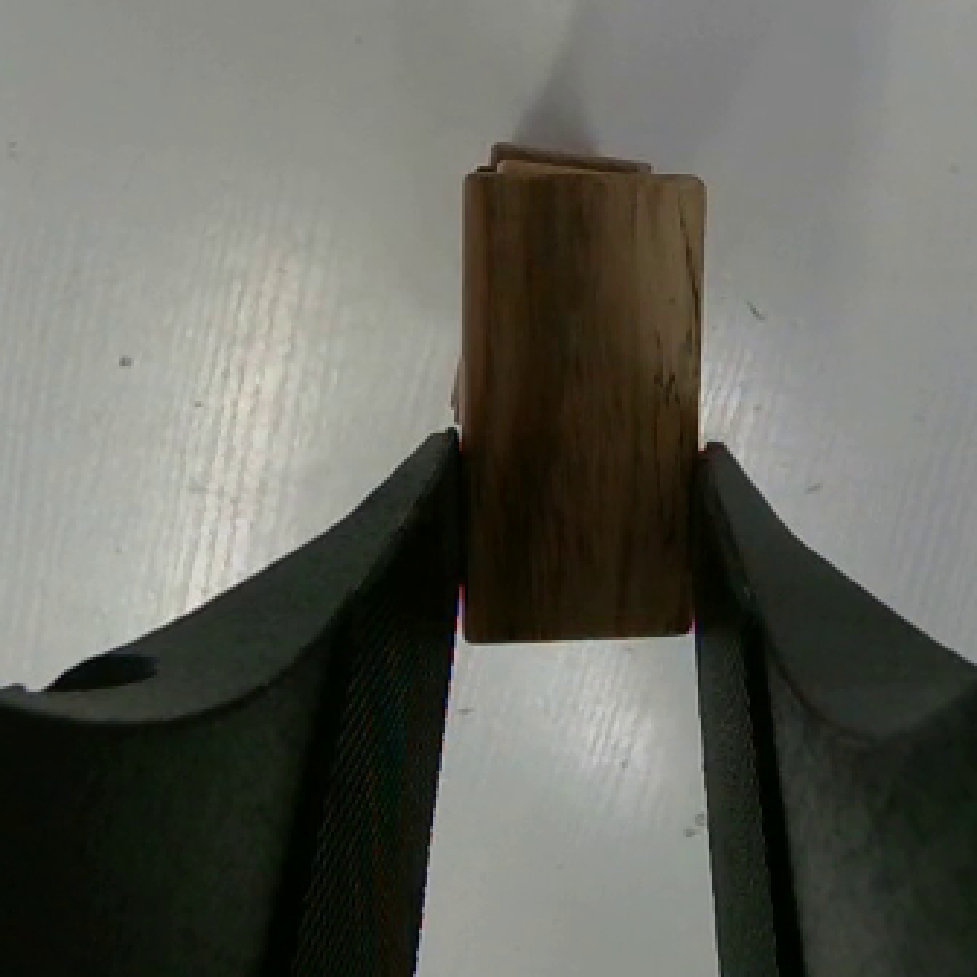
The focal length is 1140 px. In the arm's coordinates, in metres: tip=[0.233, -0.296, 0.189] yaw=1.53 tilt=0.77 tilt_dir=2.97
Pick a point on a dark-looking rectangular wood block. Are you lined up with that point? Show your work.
Dark-looking rectangular wood block: at (580, 315)
Going straight down, the gripper lands at: (578, 456)
Error right in the image ~ 0.000 m
Error up in the image ~ 0.019 m
Image right, in the arm's axes = (cos(yaw), sin(yaw)) = (cos(1.53), sin(1.53)) = (0.041, 0.999)
Image up, in the arm's axes = (-sin(yaw), cos(yaw)) = (-0.999, 0.041)
Move = error right * image right + error up * image up = 0.000 * (0.041, 0.999) + 0.019 * (-0.999, 0.041) = (-0.019, 0.001) m
Target = tip + move = (0.233, -0.296) + (-0.019, 0.001) = (0.214, -0.295) m
Length of the move = sqrt((-0.019)**2 + 0.001**2) = 0.019 m
Lined up (within 0.02 m)? 0.019 < 0.02, so yes
